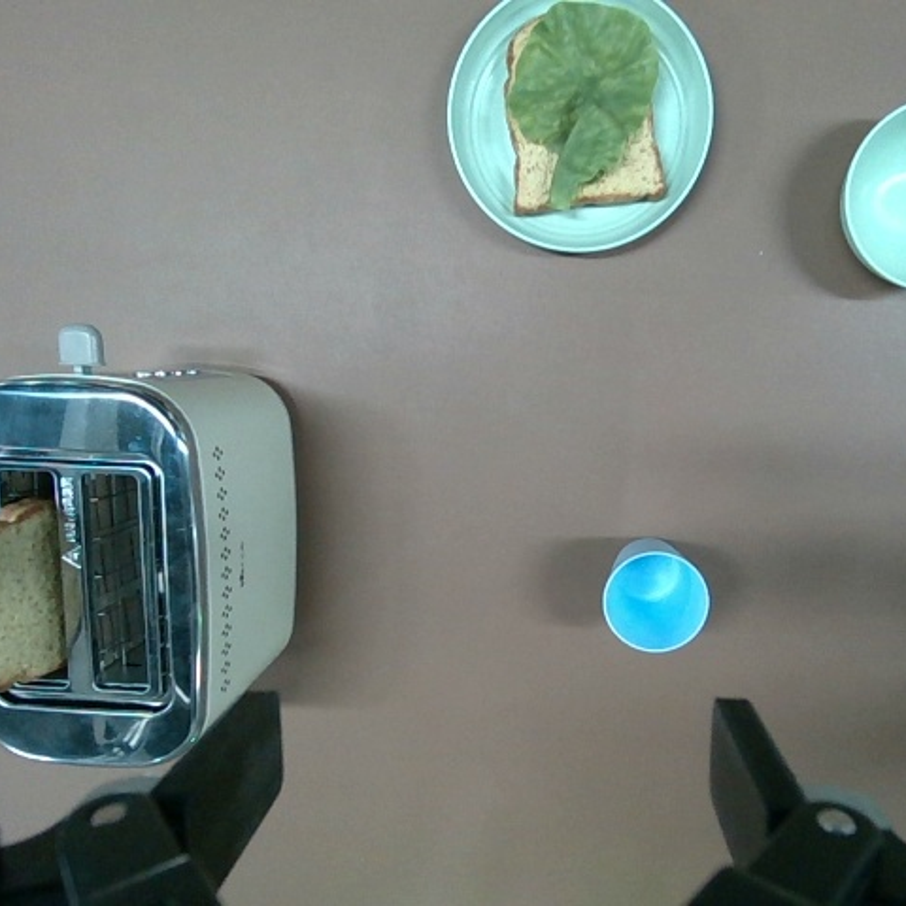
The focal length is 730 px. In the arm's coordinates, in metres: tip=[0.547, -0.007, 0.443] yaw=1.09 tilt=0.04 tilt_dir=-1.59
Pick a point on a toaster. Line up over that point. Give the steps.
Toaster: pixel (167, 463)
Where the gripper would land: (551, 479)
Offset right in the image ≈ -0.229 m
Offset up in the image ≈ 0.035 m
Image right, in the arm's axes = (cos(yaw), sin(yaw)) = (cos(1.09), sin(1.09)) = (0.462, 0.887)
Image up, in the arm's axes = (-sin(yaw), cos(yaw)) = (-0.887, 0.462)
Move = offset right × image right + offset up × image up = -0.229 × (0.462, 0.887) + 0.035 × (-0.887, 0.462) = (-0.137, -0.187) m
New position = tip + move = (0.547, -0.007) + (-0.137, -0.187) = (0.410, -0.194) m
Length of the move = √((-0.137)² + (-0.187)²) = 0.232 m
Already lined up (within 0.02 m)? 0.232 ≥ 0.02, so no
